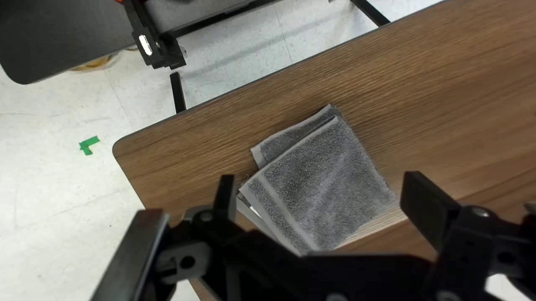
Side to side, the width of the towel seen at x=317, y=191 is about 17.3 cm.
